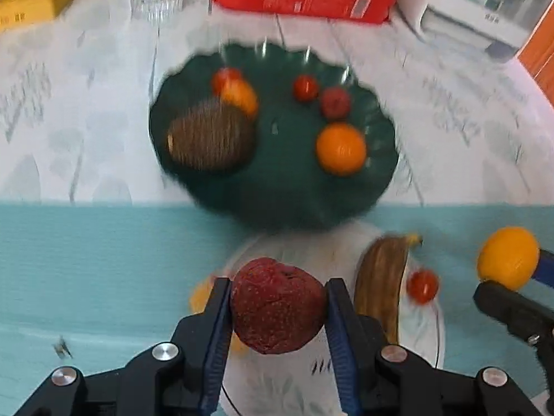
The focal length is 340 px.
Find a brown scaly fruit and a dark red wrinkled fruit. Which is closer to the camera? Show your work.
Brown scaly fruit: pixel (212, 138), depth ≈ 25.2 cm
Dark red wrinkled fruit: pixel (279, 304), depth ≈ 10.2 cm
Comparison: 10.2 < 25.2
Closer to the camera: dark red wrinkled fruit
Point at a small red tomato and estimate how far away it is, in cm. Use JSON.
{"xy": [423, 285], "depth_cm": 25.5}
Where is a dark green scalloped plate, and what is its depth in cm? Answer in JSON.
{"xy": [276, 194], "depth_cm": 29.4}
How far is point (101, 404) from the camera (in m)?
0.065
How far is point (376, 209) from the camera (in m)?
0.311
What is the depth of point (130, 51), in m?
0.366
